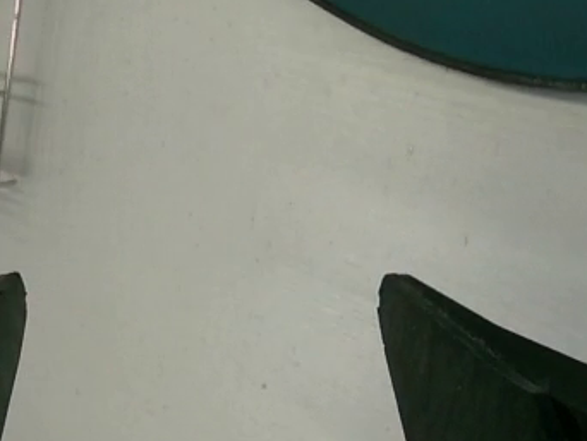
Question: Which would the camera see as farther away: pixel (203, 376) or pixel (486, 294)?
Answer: Looks like pixel (203, 376).

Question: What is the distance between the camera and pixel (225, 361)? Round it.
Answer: Maybe 33 cm.

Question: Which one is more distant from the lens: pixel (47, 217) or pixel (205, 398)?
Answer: I think pixel (47, 217).

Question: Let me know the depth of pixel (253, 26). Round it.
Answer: Its depth is about 33 cm.

